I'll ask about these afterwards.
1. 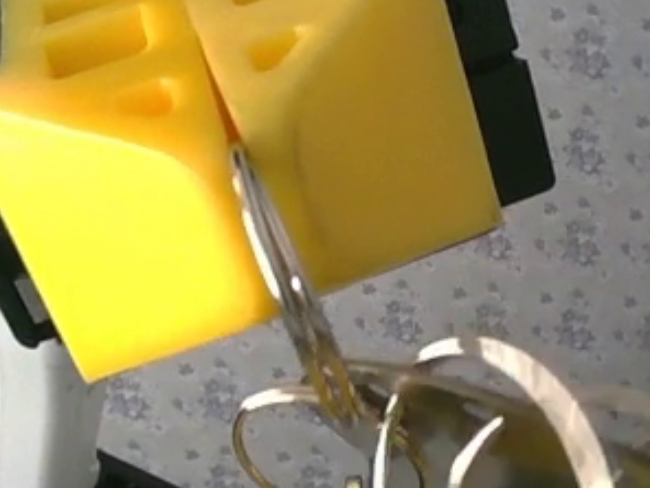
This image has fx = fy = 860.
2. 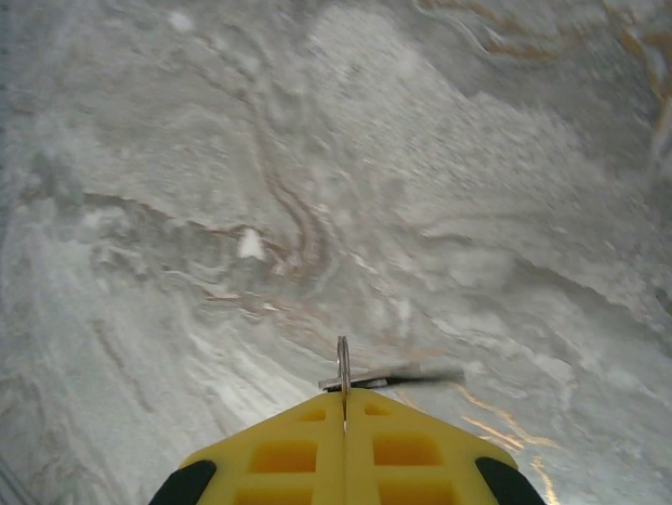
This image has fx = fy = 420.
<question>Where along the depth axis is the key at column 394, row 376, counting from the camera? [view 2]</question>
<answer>The key at column 394, row 376 sits about 18.2 cm away.</answer>
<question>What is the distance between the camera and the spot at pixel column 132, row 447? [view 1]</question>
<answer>That's 80.7 cm.</answer>
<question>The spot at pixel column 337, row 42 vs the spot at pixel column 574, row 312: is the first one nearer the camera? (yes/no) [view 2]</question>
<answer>No</answer>
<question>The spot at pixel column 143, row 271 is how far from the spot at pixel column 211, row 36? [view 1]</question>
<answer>About 2.2 cm.</answer>
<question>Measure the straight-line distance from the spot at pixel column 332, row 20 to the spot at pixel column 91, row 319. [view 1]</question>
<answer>Somewhere around 3.8 cm.</answer>
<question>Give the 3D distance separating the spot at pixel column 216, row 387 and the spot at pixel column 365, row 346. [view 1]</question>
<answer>The distance is about 14.5 cm.</answer>
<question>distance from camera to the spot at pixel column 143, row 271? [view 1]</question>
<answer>7.8 cm.</answer>
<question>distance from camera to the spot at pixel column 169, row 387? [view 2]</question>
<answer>It's 29.7 cm away.</answer>
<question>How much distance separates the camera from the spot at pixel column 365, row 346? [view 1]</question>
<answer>81.1 cm.</answer>
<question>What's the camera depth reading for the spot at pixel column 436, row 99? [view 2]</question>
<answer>About 17.2 cm from the camera.</answer>
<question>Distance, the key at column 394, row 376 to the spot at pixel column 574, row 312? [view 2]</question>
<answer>Just about 7.6 cm.</answer>
